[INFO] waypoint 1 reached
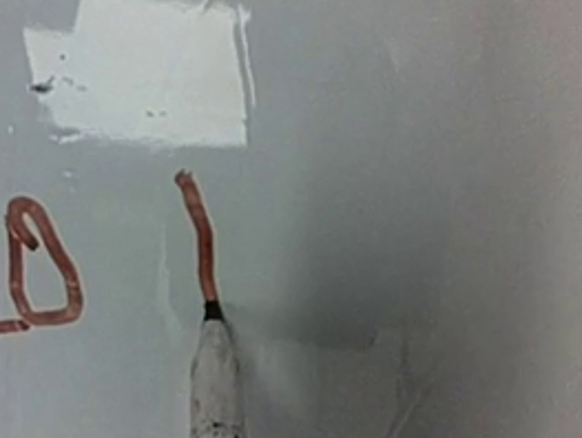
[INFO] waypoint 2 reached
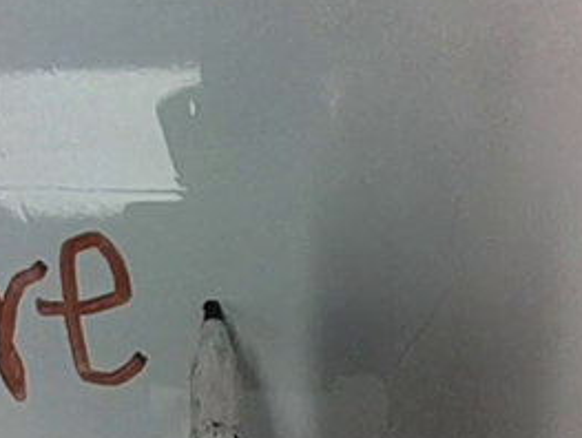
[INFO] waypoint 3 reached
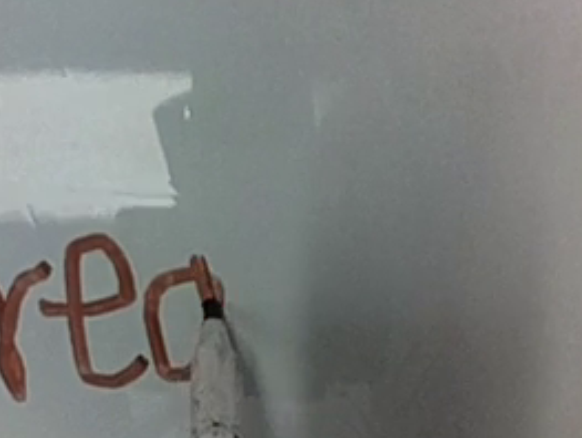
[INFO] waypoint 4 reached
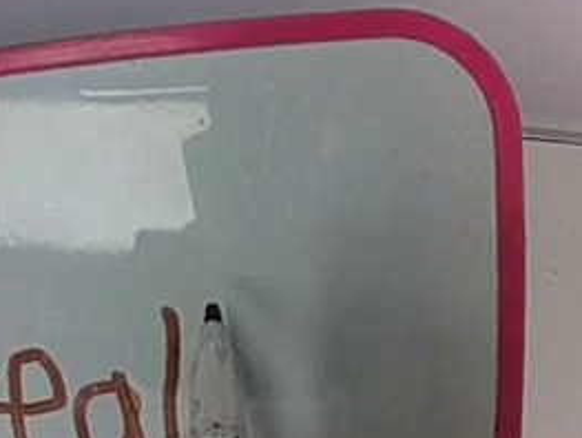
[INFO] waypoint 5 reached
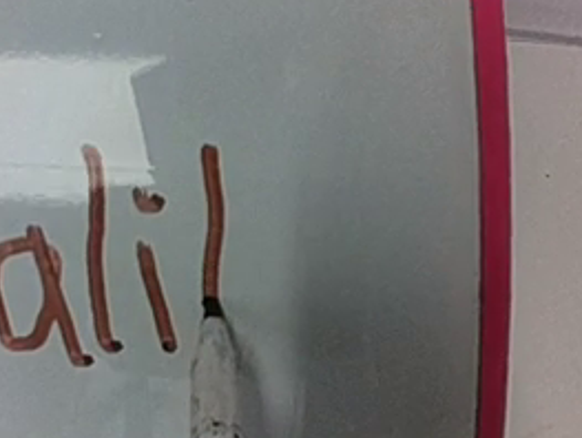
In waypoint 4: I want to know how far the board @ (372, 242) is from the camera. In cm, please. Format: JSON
{"answer_cm": 15.9}
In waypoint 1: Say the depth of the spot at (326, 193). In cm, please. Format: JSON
{"answer_cm": 14.1}
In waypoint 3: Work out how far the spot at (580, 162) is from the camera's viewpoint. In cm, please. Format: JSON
{"answer_cm": 13.9}
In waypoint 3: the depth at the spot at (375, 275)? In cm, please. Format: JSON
{"answer_cm": 14.1}
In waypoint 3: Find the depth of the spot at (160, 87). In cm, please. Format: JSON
{"answer_cm": 13.2}
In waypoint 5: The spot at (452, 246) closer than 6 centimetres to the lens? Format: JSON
{"answer": false}
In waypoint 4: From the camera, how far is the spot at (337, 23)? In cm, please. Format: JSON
{"answer_cm": 15.3}
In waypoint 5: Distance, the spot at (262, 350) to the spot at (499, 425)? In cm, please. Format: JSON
{"answer_cm": 5.3}
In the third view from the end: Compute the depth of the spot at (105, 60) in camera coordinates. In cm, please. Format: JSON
{"answer_cm": 13.1}
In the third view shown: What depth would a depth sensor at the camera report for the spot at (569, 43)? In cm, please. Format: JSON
{"answer_cm": 13.5}
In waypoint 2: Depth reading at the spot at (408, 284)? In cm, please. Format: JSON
{"answer_cm": 14.1}
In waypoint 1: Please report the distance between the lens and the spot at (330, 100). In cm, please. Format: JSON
{"answer_cm": 13.6}
